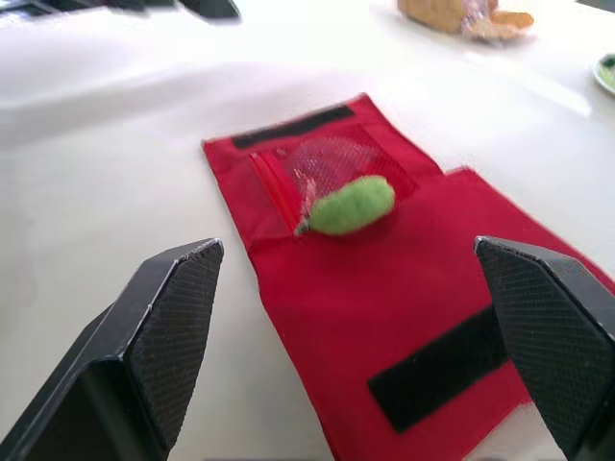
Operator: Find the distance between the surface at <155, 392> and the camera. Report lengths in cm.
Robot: 6.2 centimeters.
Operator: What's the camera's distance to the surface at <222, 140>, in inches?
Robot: 14.1 inches.
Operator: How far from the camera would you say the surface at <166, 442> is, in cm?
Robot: 6.4 centimeters.
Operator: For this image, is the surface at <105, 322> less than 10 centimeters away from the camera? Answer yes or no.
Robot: Yes.
